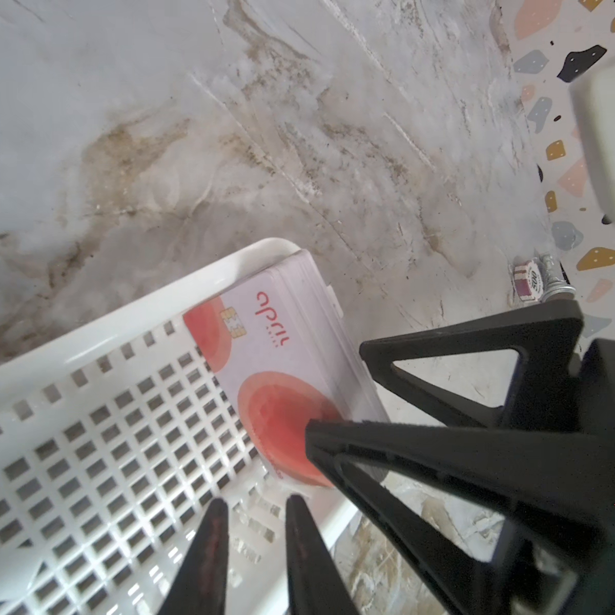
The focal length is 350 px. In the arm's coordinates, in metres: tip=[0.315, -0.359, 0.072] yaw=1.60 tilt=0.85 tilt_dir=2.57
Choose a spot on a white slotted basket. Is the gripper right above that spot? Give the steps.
White slotted basket: pixel (63, 466)
Spot straight below the gripper: (179, 483)
Gap right in the image: about -0.043 m
Gap up in the image: about 0.010 m
Image right, in the arm's axes = (cos(yaw), sin(yaw)) = (cos(1.60), sin(1.60)) = (-0.029, 1.000)
Image up, in the arm's axes = (-sin(yaw), cos(yaw)) = (-1.000, -0.029)
Move = gap right * image right + gap up * image up = -0.043 * (-0.029, 1.000) + 0.010 * (-1.000, -0.029) = (-0.009, -0.043) m
New position = tip + move = (0.315, -0.359) + (-0.009, -0.043) = (0.306, -0.402) m
Length of the move = sqrt((-0.009)^2 + (-0.043)^2) = 0.044 m
Lined up (within 0.02 m)? 0.044 >= 0.02, so no
